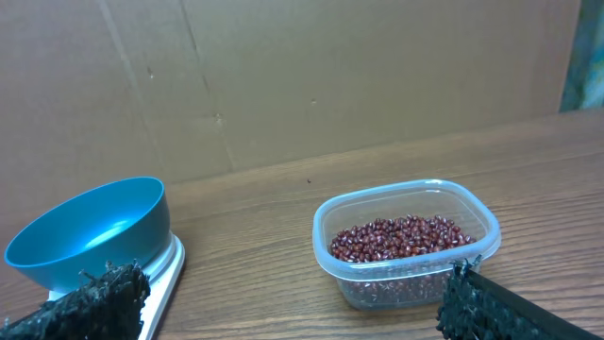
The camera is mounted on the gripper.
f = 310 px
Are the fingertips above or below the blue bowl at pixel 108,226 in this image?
The fingertips appear below the blue bowl at pixel 108,226 in the image.
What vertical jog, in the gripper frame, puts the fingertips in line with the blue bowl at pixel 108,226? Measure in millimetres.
You'd move 177 millimetres down.
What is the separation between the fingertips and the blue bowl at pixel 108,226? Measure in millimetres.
roughly 425 millimetres
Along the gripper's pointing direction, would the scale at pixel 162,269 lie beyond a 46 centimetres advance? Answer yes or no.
No.
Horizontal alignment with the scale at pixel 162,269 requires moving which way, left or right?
Left, no doubt.
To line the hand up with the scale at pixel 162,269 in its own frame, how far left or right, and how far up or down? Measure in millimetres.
It's 162 millimetres left and 186 millimetres down in the gripper's frame.
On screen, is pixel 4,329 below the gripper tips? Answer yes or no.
Yes.
